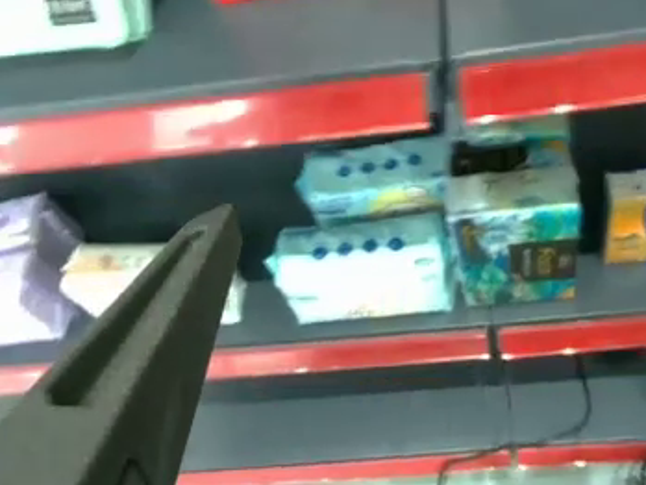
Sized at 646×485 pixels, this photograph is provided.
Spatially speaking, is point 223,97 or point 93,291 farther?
point 93,291

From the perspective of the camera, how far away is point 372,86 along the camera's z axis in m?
0.42

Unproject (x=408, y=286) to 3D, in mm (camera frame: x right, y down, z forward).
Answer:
(99, 51, 702)

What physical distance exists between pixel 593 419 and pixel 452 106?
0.82m

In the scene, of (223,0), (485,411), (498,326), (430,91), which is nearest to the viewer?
(430,91)

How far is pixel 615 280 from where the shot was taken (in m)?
0.72

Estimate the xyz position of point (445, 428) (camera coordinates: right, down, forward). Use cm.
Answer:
(20.8, 31.9, 101.2)

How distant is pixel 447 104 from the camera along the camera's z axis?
0.43m

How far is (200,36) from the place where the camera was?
1.612ft

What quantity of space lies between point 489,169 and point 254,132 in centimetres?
27.7

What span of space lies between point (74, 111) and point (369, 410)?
2.480 feet

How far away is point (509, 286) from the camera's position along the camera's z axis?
27.28 inches

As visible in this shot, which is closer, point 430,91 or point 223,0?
point 430,91

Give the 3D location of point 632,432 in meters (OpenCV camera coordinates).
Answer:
(0.544, 0.338, 0.994)

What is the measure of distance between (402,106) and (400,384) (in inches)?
29.13

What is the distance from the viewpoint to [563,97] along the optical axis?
1.313 ft

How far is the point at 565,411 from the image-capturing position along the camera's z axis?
1009mm

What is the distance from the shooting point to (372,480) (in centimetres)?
112.5

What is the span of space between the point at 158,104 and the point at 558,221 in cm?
38.3

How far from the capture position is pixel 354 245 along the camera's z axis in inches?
28.26

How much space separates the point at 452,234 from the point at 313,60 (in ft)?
0.83

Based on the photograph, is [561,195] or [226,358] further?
[226,358]

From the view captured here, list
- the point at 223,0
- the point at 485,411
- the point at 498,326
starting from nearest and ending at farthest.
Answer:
the point at 223,0 → the point at 498,326 → the point at 485,411
